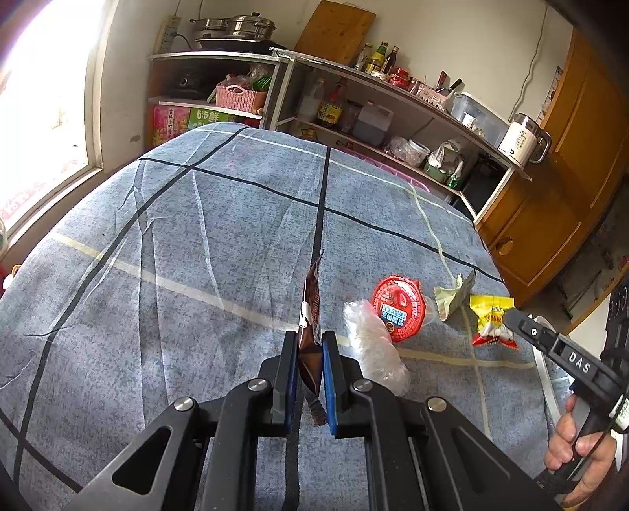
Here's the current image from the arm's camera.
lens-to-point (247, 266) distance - 17.8 cm.
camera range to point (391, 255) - 24.7 cm.
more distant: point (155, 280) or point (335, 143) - Point (335, 143).
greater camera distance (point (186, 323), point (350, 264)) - Point (350, 264).
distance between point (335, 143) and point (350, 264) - 117.7 cm.
